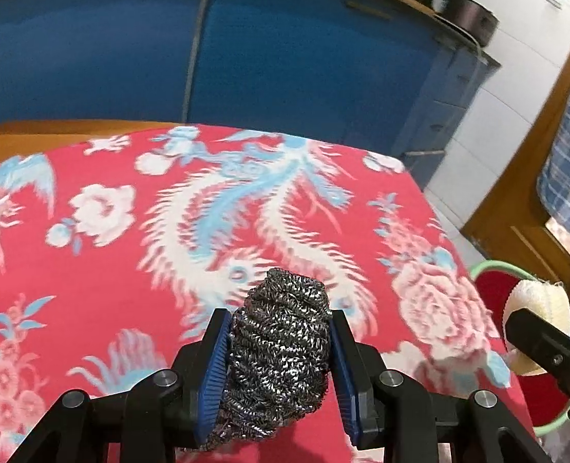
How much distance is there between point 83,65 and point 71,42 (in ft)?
0.149

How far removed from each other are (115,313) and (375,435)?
17.2 cm

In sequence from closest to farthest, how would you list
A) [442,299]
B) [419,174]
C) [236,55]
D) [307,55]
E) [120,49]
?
[442,299], [120,49], [236,55], [307,55], [419,174]

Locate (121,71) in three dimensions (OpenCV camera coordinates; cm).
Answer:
(-26.2, -25.9, 41.4)

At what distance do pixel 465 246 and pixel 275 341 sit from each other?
1503mm

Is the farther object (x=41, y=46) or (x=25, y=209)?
(x=41, y=46)

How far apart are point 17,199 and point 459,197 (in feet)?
5.240

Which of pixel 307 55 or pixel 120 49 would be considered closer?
pixel 120 49

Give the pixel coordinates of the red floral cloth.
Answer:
(110, 244)

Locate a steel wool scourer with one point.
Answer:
(283, 347)

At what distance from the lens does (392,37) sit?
26.16 inches

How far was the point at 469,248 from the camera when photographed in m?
1.328

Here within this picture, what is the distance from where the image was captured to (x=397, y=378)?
0.243ft

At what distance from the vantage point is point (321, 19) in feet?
1.761

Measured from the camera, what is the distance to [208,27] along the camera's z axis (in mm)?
444

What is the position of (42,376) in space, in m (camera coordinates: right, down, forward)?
(-0.142, 0.085, 0.131)

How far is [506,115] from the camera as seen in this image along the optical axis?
1.064m

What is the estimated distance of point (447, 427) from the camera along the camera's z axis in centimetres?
6.0

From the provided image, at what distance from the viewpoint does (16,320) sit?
0.146 meters
